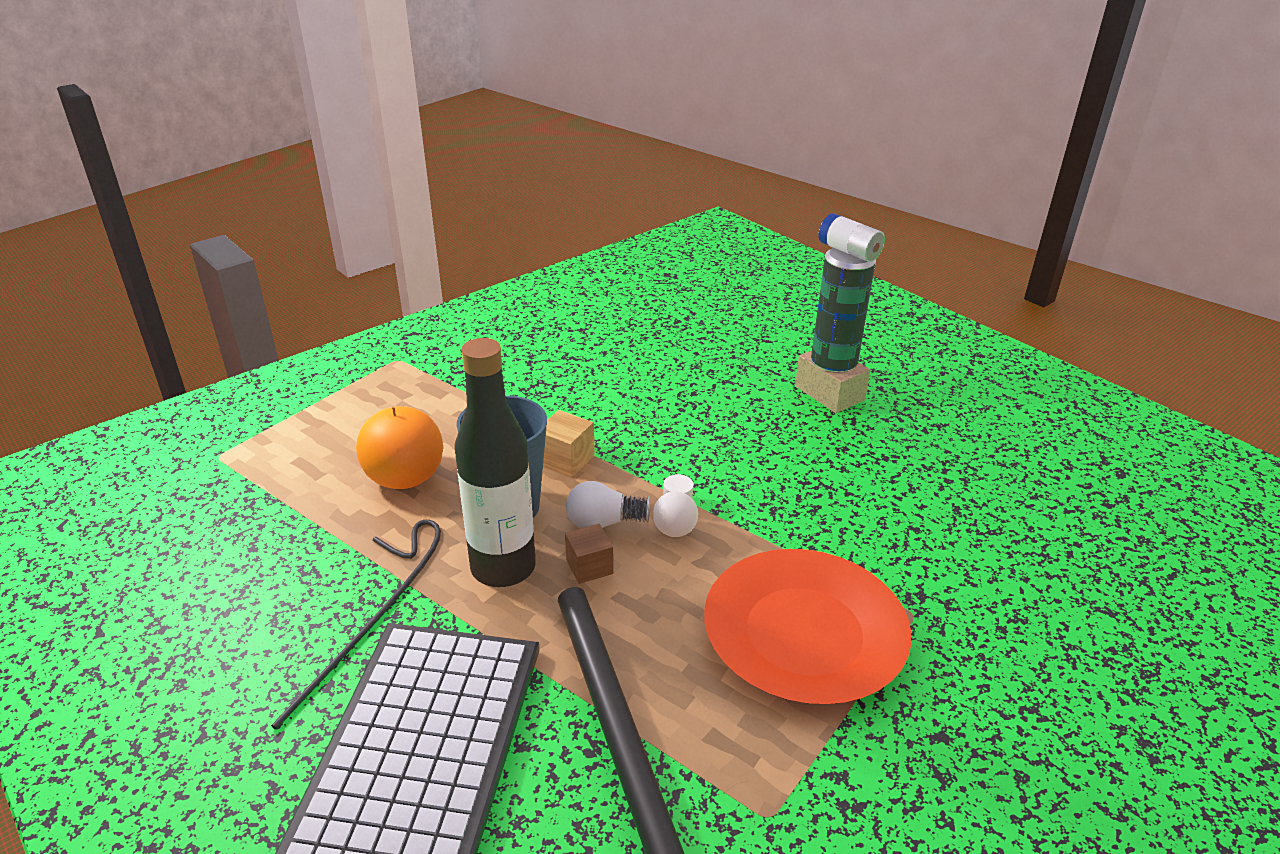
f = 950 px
- Who is nearer to the camera, the point at (809, 394) or the point at (933, 766)?
A. the point at (809, 394) B. the point at (933, 766)
- B.
- Please determine whether the cube at (589, 553) is closer to the camera than the battery at (851, 237).
A. No B. Yes
- B.
- So is the ball at (675, 514) further from the camera than 180 centimeters, would you say?
A. Yes B. No
- B.
- Measure the point at (329, 451) to the point at (933, 766), straight line.
A. 30.7 centimeters B. 308.0 centimeters C. 142.8 centimeters D. 66.2 centimeters
- D.
- What's the depth to the point at (198, 184)?
A. 230.7 centimeters B. 394.8 centimeters
- B.
